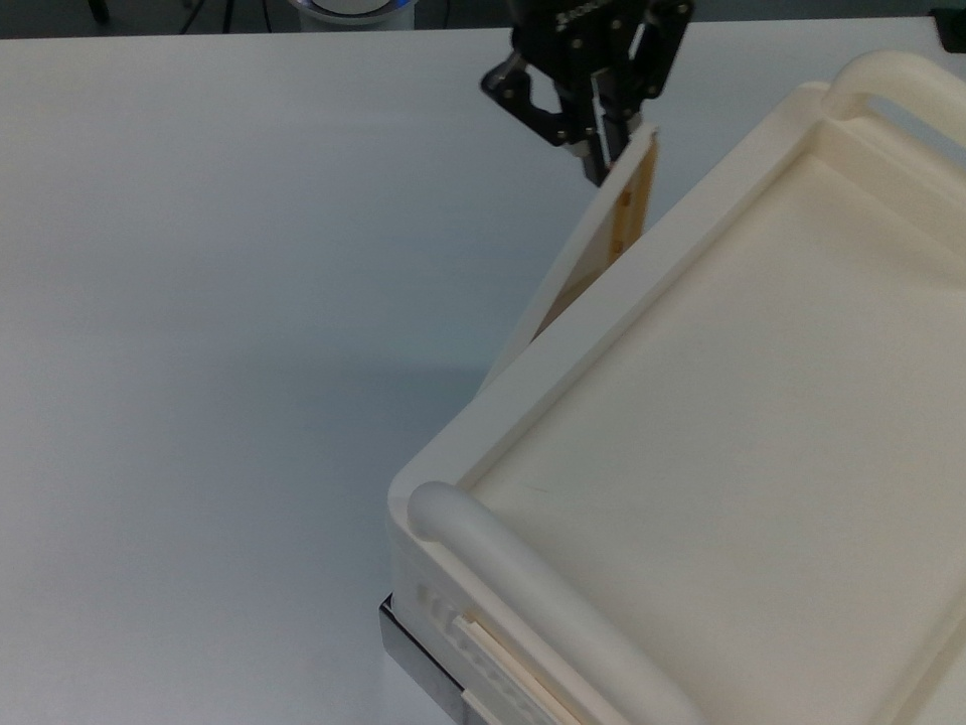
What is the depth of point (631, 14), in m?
0.516
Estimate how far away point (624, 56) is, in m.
0.523
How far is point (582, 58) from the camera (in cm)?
51.3
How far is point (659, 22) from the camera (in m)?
0.526
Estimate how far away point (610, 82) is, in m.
0.537
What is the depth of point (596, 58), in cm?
52.4
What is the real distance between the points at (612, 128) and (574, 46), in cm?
7.5
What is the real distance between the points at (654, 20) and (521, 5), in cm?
9.1
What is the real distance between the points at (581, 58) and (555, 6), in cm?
4.2
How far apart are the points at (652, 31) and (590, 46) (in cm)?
4.5
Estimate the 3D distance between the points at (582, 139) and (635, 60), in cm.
5.8
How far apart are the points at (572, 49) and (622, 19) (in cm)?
3.3
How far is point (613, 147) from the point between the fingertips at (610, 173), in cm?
1.7
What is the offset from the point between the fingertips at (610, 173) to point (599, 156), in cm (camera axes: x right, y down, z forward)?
-1.2, -0.6, -2.4
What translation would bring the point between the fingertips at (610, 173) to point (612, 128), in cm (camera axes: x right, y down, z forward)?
-0.3, -2.4, -2.0
